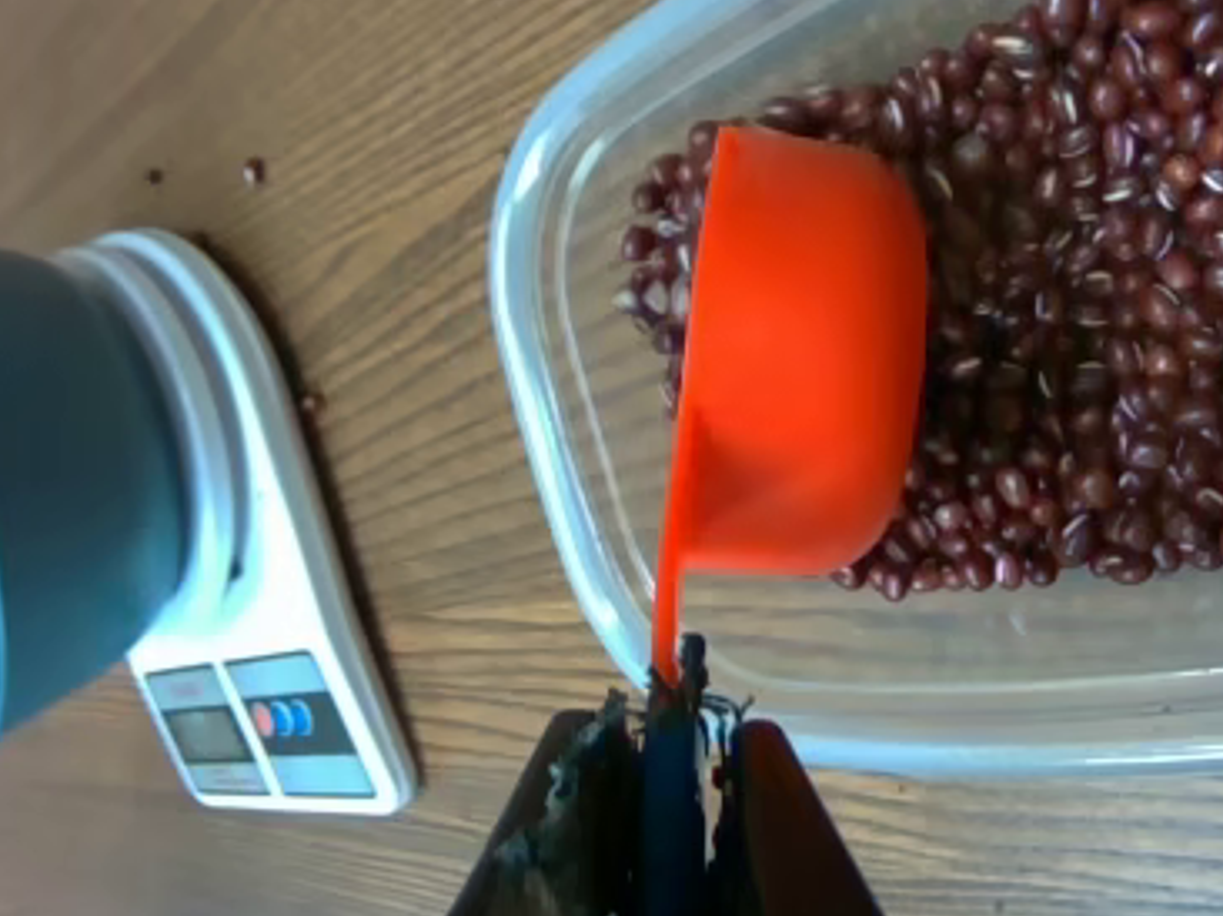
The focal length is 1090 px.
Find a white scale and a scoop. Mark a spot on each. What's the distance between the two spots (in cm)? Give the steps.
White scale: pixel (255, 666), depth ~ 37.9 cm
Scoop: pixel (803, 352), depth ~ 13.0 cm
Gap across the image ~ 19.9 cm
Depth gap = 37.9 - 13.0 = 24.9 cm
Distance = sqrt(gap across the image**2 + depth gap**2) = sqrt(19.9**2 + 24.9**2) = 31.9 cm
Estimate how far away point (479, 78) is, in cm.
28.8
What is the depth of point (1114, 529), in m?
0.171
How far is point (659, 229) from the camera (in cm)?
18.9
